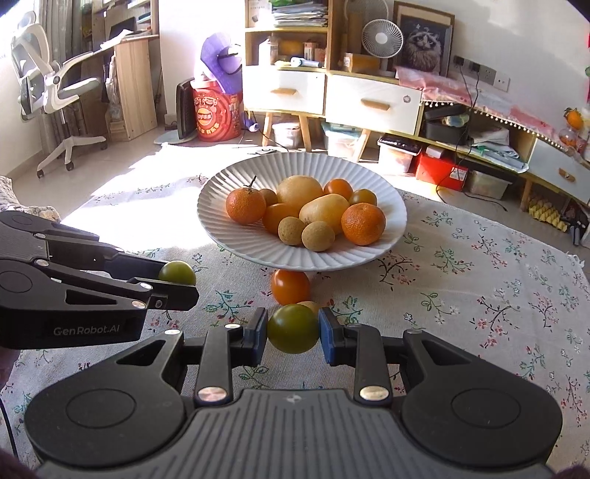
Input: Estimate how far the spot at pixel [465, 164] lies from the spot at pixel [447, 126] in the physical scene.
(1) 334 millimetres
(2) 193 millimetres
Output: (2) 193 millimetres
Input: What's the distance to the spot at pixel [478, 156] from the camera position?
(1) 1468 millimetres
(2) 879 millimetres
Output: (2) 879 millimetres
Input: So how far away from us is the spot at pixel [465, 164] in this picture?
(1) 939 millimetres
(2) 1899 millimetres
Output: (1) 939 millimetres
